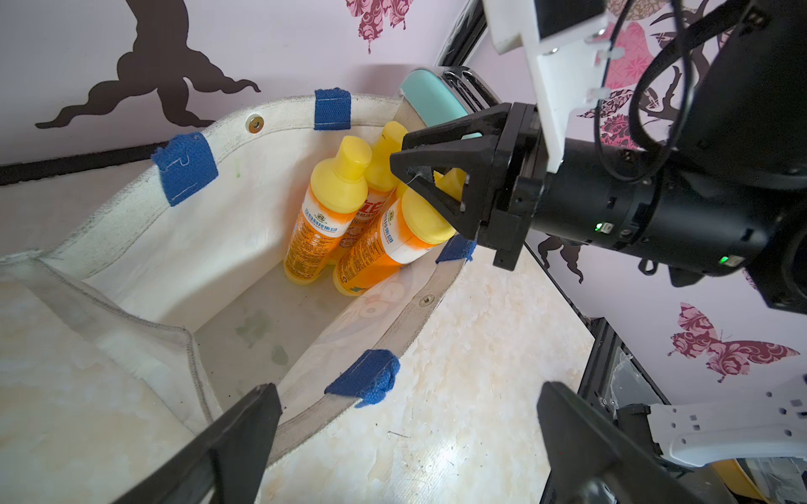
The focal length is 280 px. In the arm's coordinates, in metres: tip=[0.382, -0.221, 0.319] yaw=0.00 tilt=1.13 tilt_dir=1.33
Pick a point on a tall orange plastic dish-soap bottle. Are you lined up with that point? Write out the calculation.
Tall orange plastic dish-soap bottle: at (337, 187)
Where the gripper would land if it went straight down: (338, 420)
Offset right in the image ≈ -0.020 m
Offset up in the image ≈ 0.172 m
Image right, in the arm's axes = (cos(yaw), sin(yaw)) = (cos(0.00), sin(0.00)) = (1.000, 0.000)
Image up, in the arm's axes = (-sin(yaw), cos(yaw)) = (0.000, 1.000)
Move = offset right × image right + offset up × image up = -0.020 × (1.000, 0.000) + 0.172 × (0.000, 1.000) = (-0.020, 0.172) m
Target = tip + move = (0.382, -0.221) + (-0.020, 0.172) = (0.362, -0.049) m
Distance to move = √((-0.020)² + 0.172²) = 0.173 m
Lined up (within 0.02 m)? 0.173 ≥ 0.02, so no
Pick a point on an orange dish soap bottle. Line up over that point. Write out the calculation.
Orange dish soap bottle: at (410, 228)
Where the gripper would land if it went straight down: (338, 420)
Offset right in the image ≈ 0.038 m
Offset up in the image ≈ 0.128 m
Image right, in the arm's axes = (cos(yaw), sin(yaw)) = (cos(0.00), sin(0.00)) = (1.000, 0.000)
Image up, in the arm's axes = (-sin(yaw), cos(yaw)) = (0.000, 1.000)
Move = offset right × image right + offset up × image up = 0.038 × (1.000, 0.000) + 0.128 × (0.000, 1.000) = (0.038, 0.128) m
Target = tip + move = (0.382, -0.221) + (0.038, 0.128) = (0.420, -0.093) m
Distance to move = √(0.038² + 0.128²) = 0.134 m
Already lined up (within 0.02 m)? 0.134 ≥ 0.02, so no
